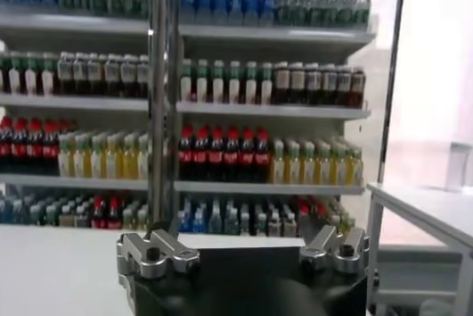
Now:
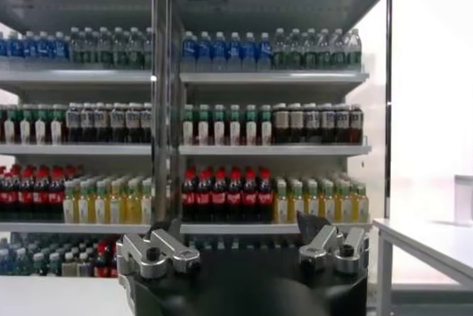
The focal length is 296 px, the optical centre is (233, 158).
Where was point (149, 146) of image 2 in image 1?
[145, 102]
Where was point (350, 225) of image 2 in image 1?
[343, 188]
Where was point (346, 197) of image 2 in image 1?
[341, 161]
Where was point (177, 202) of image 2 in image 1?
[174, 159]
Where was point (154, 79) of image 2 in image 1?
[151, 32]
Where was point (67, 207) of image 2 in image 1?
[62, 161]
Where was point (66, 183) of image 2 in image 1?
[60, 137]
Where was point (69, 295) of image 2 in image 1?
[72, 244]
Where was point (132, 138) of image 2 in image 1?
[128, 93]
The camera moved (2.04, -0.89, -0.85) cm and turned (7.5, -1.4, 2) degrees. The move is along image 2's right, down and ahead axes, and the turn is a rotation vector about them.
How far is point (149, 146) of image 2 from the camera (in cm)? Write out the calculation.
Same point in image 1: (145, 102)
Lens distortion: small
Without the rotation = (145, 102) rotated by (-7.5, 1.4, -2) degrees = (153, 145)
Parallax in x = 153 − 149 = 4 px, too small to triangulate
Depth by eye ≈ 132.6 cm
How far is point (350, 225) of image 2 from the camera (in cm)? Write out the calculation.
Same point in image 1: (343, 188)
Lens distortion: small
Without the rotation = (343, 188) rotated by (-7.5, 1.4, -2) degrees = (355, 224)
Parallax in x = 355 − 350 = 5 px, too small to triangulate
Depth by eye ≈ 132.9 cm
